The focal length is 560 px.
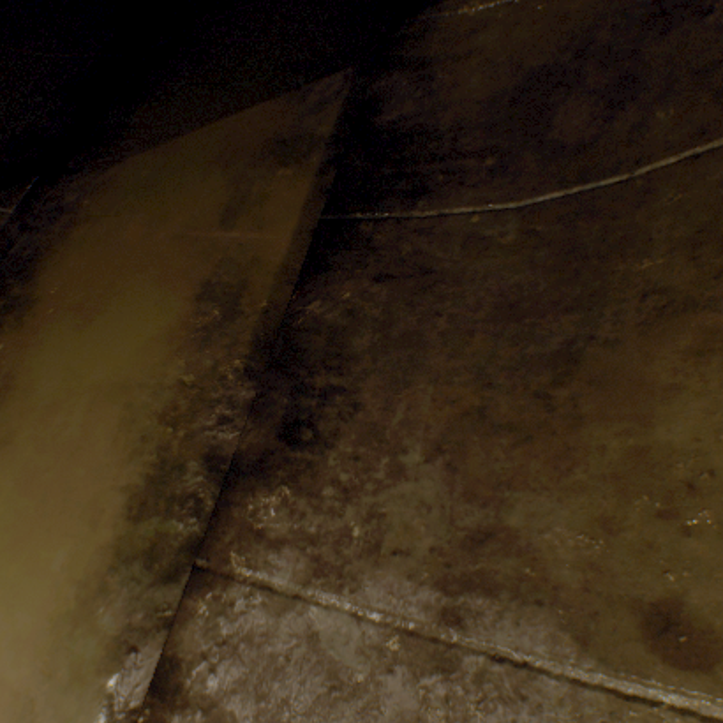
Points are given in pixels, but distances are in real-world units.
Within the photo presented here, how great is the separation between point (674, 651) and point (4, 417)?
221 cm

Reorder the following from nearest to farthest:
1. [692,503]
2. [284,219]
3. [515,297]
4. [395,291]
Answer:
[692,503], [515,297], [395,291], [284,219]

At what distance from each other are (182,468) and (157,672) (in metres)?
0.59

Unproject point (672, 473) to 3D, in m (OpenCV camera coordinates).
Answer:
(0.60, 0.21, 1.20)

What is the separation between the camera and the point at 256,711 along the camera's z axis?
1352mm

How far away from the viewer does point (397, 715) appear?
1.26 meters

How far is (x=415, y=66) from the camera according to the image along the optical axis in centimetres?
241

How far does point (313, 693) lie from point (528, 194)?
4.96 feet

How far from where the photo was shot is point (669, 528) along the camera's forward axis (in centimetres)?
116

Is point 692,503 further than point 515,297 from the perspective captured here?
No

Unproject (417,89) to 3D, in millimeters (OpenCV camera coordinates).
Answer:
(226, -1158, 2322)

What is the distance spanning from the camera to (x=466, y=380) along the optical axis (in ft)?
5.20

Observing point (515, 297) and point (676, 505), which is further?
point (515, 297)

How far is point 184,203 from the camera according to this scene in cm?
250

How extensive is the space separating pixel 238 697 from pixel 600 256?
142 cm

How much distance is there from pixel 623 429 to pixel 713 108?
36.6 inches

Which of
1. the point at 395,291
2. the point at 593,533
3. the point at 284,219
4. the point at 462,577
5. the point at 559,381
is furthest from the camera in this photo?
the point at 284,219

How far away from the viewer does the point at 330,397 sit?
67.0 inches

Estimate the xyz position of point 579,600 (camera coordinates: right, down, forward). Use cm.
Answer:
(42, 46, 120)

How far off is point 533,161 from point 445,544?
1.25 meters

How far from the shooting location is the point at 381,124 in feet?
7.45

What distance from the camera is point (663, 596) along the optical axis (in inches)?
44.0

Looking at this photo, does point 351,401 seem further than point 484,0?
No
